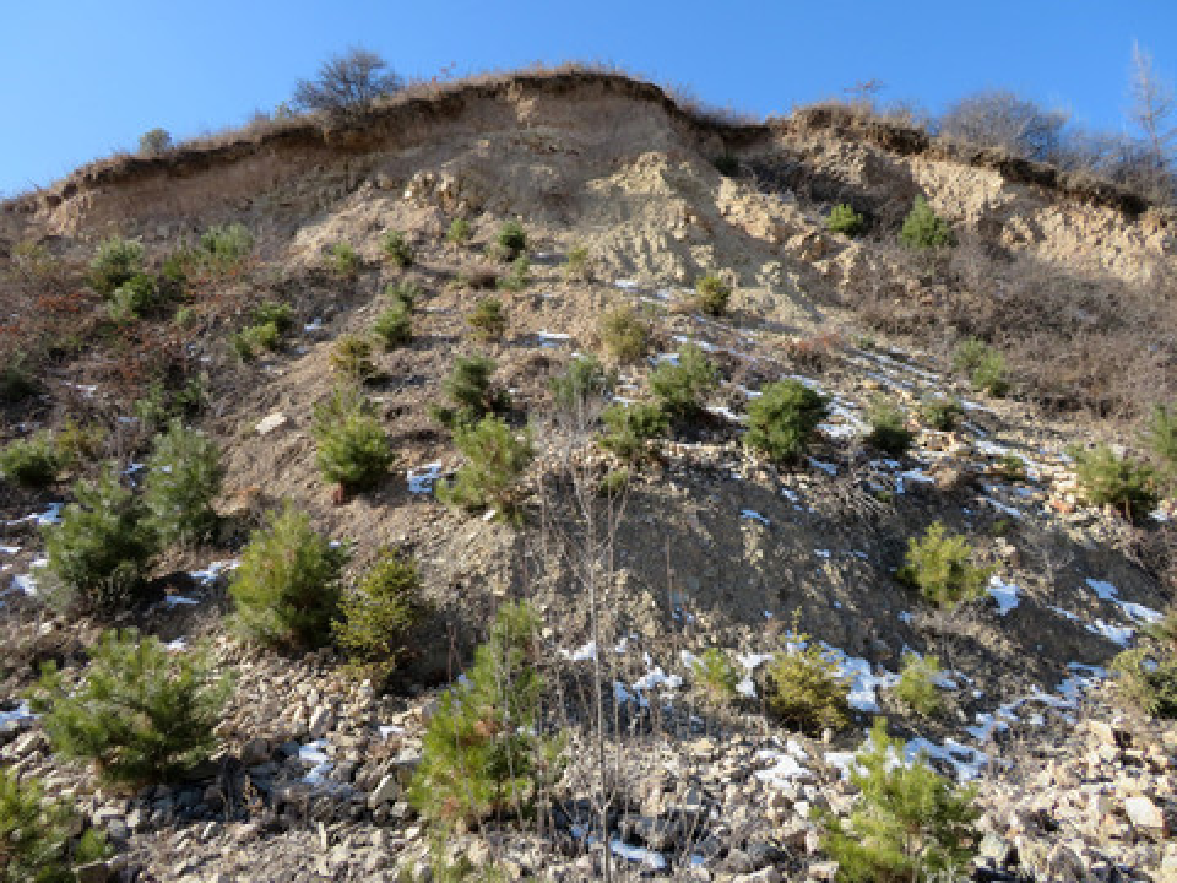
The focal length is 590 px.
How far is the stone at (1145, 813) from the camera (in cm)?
316.8
